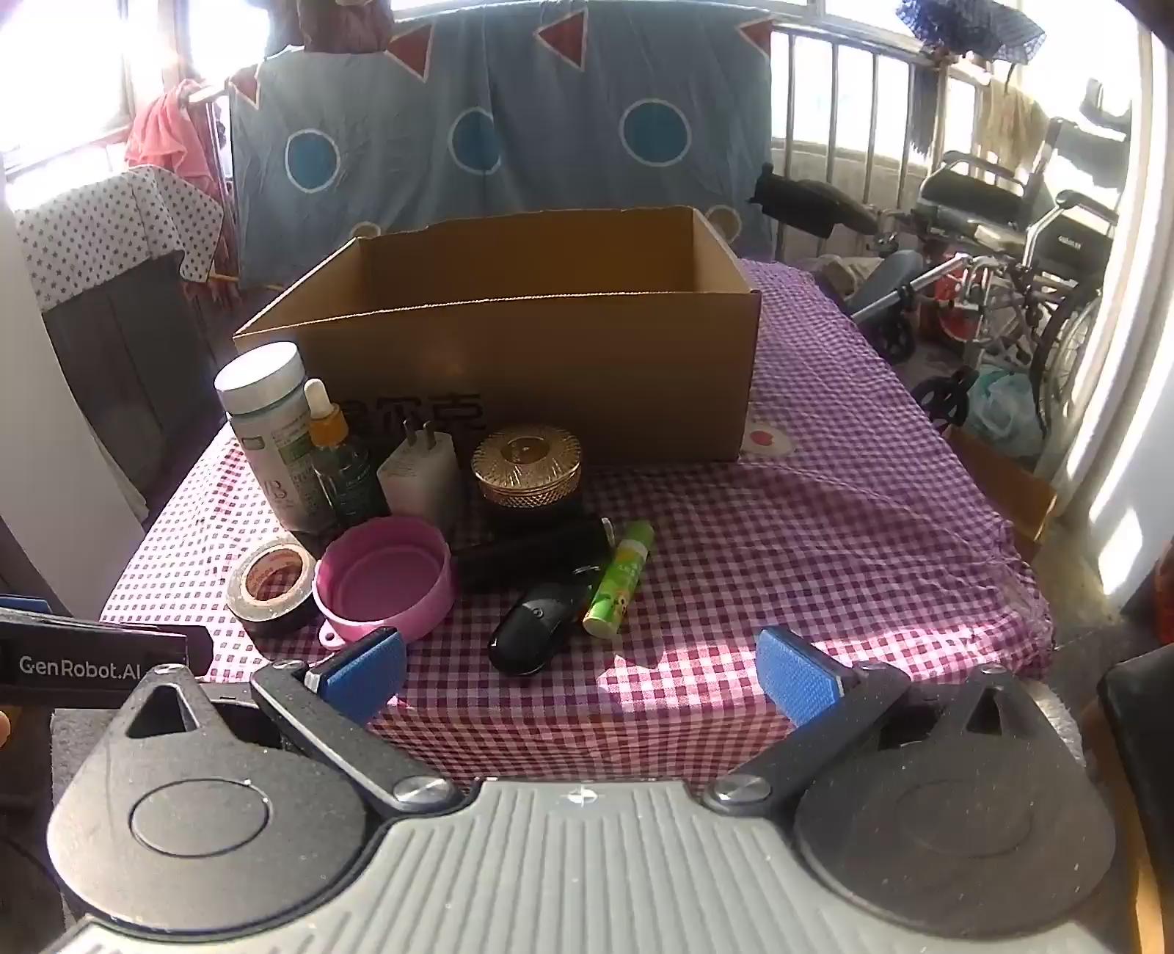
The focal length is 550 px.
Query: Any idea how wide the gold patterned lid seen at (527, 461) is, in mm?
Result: 52mm
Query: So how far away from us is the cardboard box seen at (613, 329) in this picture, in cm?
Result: 26.1cm
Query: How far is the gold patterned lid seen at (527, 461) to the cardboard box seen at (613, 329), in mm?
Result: 77mm
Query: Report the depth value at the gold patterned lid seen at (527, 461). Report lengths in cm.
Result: 25.8cm
